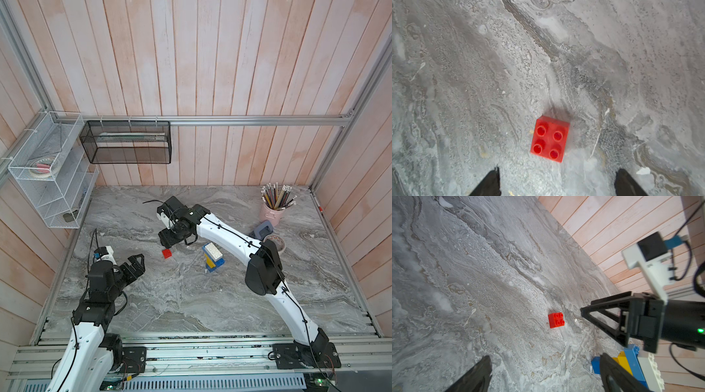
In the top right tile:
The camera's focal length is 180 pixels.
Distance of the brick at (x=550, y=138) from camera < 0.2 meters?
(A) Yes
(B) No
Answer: (A)
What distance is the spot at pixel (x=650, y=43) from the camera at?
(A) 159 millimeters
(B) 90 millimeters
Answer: (A)
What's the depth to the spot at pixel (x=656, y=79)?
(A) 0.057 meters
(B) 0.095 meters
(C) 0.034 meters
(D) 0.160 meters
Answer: (D)
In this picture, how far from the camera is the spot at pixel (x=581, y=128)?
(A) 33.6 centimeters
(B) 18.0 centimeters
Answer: (B)
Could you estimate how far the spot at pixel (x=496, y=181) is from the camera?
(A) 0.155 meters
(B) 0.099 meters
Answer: (B)
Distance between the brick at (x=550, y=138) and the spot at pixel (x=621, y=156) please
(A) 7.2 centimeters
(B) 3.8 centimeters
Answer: (A)
